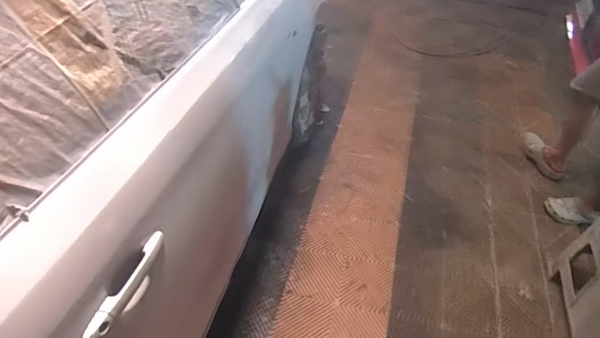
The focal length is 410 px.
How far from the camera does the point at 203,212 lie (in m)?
1.058

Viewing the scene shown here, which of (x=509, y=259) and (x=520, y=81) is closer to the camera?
(x=509, y=259)

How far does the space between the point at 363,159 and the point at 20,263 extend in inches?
64.50

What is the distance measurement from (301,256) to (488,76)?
5.357ft

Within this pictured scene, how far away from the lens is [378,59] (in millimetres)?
2574

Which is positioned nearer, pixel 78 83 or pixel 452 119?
pixel 78 83

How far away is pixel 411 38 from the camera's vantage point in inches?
104.45

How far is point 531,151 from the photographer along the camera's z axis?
193.2 centimetres

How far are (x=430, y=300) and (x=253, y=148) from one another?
0.876 metres

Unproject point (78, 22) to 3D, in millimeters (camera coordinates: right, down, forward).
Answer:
(-365, -249, 743)

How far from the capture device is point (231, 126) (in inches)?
44.41

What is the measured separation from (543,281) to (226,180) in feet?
4.230

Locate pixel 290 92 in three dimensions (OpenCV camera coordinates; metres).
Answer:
(-0.029, -0.297, 1.595)

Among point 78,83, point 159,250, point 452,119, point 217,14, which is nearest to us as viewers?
point 78,83

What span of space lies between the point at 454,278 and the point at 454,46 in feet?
5.396

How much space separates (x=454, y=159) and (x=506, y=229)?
43.6 centimetres

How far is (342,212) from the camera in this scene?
1872 millimetres

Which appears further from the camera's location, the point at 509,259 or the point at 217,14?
the point at 509,259

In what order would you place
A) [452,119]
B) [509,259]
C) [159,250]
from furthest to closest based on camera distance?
[452,119]
[509,259]
[159,250]

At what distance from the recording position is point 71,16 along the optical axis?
0.731 metres

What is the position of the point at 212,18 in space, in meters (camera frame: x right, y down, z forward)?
(-0.217, -0.388, 1.084)

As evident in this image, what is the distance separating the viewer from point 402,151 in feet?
7.014

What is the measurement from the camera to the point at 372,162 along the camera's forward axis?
2.089 meters
